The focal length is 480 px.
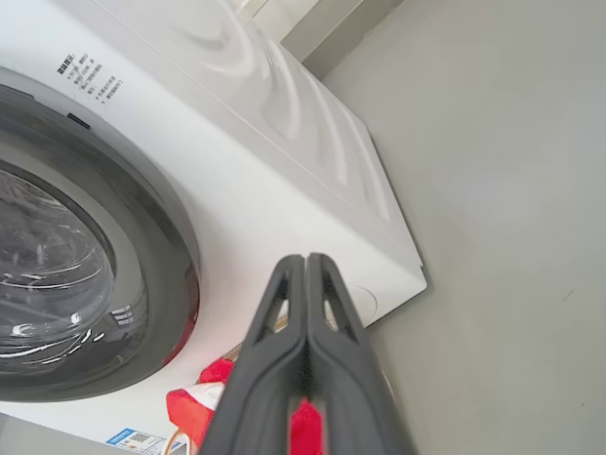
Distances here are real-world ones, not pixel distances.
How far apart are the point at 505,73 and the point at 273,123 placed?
44.3cm

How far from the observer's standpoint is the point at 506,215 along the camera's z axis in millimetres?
646

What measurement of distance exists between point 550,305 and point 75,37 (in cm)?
54.8

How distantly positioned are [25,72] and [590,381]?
600mm

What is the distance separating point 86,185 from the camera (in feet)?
1.40

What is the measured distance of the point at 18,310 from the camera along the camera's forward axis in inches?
25.01

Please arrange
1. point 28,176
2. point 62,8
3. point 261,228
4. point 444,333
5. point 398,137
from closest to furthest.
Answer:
point 62,8, point 28,176, point 261,228, point 444,333, point 398,137

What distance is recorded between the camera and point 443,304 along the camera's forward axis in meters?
0.65

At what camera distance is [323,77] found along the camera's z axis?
1.29 m

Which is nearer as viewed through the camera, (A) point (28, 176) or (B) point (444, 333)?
(A) point (28, 176)

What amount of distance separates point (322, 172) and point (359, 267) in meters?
0.13

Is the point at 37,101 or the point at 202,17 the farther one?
the point at 202,17

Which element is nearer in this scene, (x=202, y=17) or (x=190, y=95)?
(x=190, y=95)

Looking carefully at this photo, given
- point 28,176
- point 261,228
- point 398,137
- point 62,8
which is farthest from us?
point 398,137

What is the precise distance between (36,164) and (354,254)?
1.163ft

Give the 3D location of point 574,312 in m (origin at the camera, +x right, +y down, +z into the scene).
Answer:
(0.290, 0.092, 0.516)

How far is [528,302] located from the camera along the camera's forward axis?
56.1cm

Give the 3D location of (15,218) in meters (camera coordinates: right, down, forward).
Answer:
(-0.326, -0.010, 0.526)

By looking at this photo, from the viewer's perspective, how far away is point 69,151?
0.39m

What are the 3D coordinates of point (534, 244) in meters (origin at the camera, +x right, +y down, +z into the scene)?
(0.284, 0.022, 0.594)

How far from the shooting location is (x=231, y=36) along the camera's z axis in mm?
675

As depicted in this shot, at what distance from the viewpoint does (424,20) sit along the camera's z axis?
1074 millimetres

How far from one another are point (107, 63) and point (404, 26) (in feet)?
2.92
